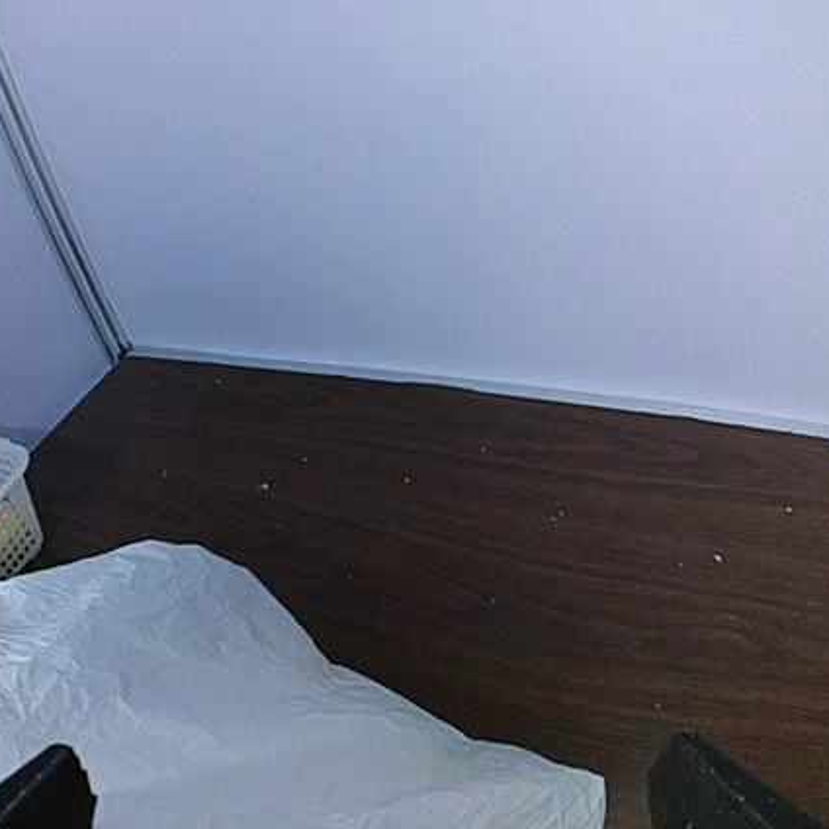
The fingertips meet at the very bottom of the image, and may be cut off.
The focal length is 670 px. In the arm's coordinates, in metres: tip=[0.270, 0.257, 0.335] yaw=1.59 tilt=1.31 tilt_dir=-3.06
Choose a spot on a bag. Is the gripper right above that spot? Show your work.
Bag: at (261, 775)
Where the gripper would land: below the picture
Offset right in the picture ≈ -0.077 m
Offset up in the picture ≈ 0.061 m
Picture right, in the arm's axes = (cos(yaw), sin(yaw)) = (cos(1.59), sin(1.59)) = (-0.019, 1.000)
Picture up, in the arm's axes = (-sin(yaw), cos(yaw)) = (-1.000, -0.019)
Move = offset right × picture right + offset up × picture up = -0.077 × (-0.019, 1.000) + 0.061 × (-1.000, -0.019) = (-0.060, -0.078) m
New position = tip + move = (0.270, 0.257) + (-0.060, -0.078) = (0.210, 0.179) m
Length of the move = √((-0.060)² + (-0.078)²) = 0.098 m
Lined up (within 0.02 m)? 0.098 ≥ 0.02, so no
